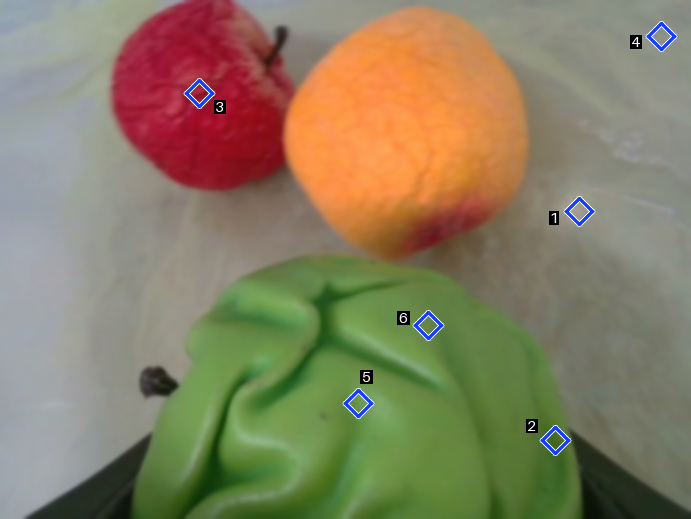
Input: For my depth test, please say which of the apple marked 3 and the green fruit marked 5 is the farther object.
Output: The apple
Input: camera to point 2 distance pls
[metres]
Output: 0.067m
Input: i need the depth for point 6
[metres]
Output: 0.073m
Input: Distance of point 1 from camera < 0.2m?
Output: Yes
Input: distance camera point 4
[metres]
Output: 0.141m
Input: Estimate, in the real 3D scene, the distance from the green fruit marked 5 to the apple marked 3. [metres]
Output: 0.112m
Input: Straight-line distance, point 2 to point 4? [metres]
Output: 0.146m
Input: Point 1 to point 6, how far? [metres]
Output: 0.084m
